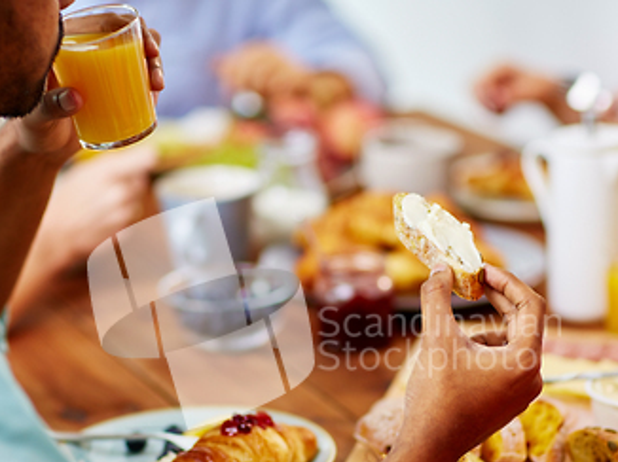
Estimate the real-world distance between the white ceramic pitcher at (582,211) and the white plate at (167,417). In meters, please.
The estimated distance from the white plate at (167,417) to the white ceramic pitcher at (582,211) is 0.46 m.

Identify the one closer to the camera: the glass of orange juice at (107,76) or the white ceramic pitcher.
Of the glass of orange juice at (107,76) and the white ceramic pitcher, the lower depth value goes to the glass of orange juice.

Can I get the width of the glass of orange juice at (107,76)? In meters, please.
The breadth of the glass of orange juice at (107,76) is about 0.07 m.

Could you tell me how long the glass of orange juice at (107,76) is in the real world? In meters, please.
At its longest, the glass of orange juice at (107,76) measures roughly 0.12 m.

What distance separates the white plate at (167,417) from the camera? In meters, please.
Measured from the camera, the white plate at (167,417) is 1.22 m away.

